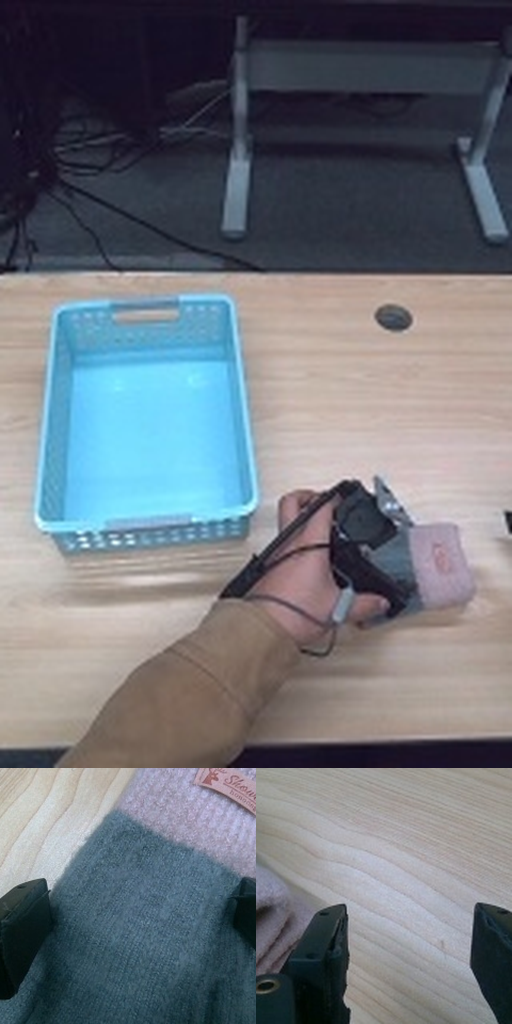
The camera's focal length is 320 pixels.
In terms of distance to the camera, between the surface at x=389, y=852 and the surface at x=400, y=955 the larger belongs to the surface at x=389, y=852.
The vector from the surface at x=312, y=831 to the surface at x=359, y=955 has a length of 9.7 cm.
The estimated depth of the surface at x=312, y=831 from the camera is 21.3 cm.
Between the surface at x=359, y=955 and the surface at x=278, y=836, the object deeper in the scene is the surface at x=278, y=836.
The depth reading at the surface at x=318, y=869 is 19.5 cm.
